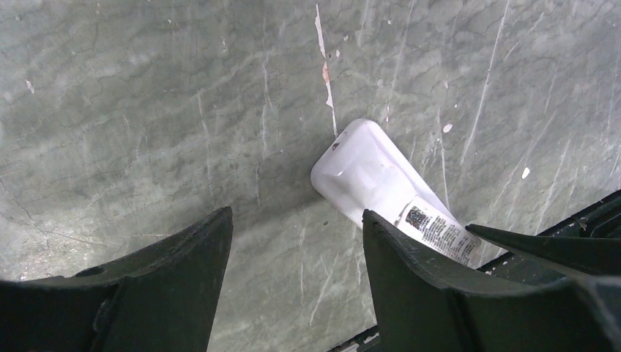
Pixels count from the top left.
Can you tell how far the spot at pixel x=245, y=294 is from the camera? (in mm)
183 mm
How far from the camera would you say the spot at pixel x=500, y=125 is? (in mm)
235 mm
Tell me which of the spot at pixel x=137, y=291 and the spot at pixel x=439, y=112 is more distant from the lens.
The spot at pixel x=439, y=112
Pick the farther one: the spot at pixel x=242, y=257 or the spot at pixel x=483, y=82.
The spot at pixel x=483, y=82
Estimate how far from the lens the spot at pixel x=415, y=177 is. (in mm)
188 mm
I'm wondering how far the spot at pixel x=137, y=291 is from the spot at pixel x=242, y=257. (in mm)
109 mm
